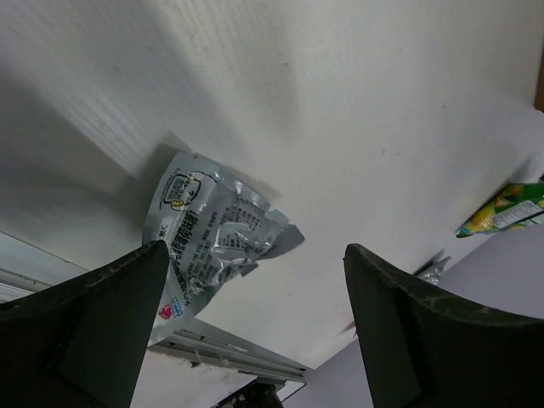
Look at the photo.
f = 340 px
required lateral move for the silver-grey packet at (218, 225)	Left
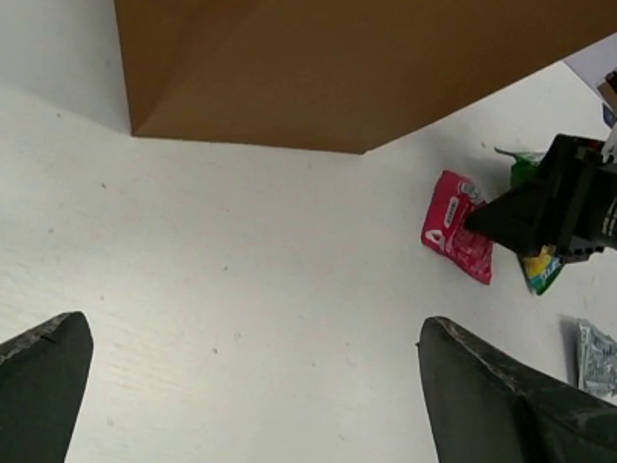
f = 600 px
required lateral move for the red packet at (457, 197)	Right
